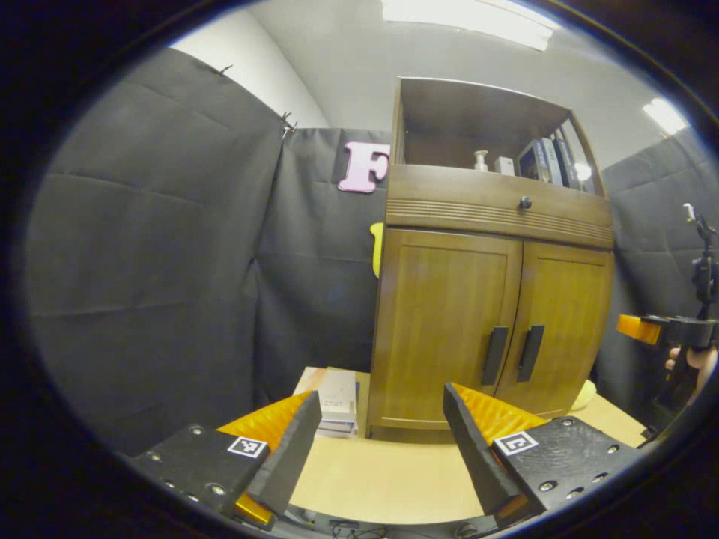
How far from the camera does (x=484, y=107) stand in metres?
0.585

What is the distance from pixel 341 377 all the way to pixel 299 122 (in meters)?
1.804

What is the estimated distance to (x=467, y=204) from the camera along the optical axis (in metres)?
0.489

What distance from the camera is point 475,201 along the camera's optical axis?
0.486m

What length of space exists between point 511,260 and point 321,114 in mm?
2469

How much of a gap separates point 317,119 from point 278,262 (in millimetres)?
1801

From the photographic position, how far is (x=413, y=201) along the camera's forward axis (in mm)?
511

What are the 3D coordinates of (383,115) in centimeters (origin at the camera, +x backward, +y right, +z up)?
(-201.3, 22.2, 183.4)

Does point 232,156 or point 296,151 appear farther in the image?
point 296,151

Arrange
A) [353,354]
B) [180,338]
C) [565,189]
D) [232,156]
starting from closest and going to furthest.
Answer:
1. [565,189]
2. [180,338]
3. [232,156]
4. [353,354]

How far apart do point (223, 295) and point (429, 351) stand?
813 millimetres

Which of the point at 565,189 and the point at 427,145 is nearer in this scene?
the point at 565,189

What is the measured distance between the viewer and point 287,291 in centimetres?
110.4

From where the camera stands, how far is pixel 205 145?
70.4 cm

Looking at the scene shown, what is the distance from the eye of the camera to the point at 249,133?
3.027ft

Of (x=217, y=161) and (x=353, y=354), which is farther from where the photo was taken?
(x=353, y=354)

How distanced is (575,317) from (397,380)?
0.481 meters

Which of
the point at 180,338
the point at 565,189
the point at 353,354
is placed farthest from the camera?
the point at 353,354

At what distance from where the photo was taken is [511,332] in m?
0.438

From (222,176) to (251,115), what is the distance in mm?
459

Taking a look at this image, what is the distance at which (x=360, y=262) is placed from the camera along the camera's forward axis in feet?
3.699

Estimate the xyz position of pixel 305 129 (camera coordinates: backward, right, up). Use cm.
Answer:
(-120.4, -34.2, 96.5)

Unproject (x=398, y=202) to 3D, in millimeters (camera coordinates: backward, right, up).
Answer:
(-517, 87, 173)
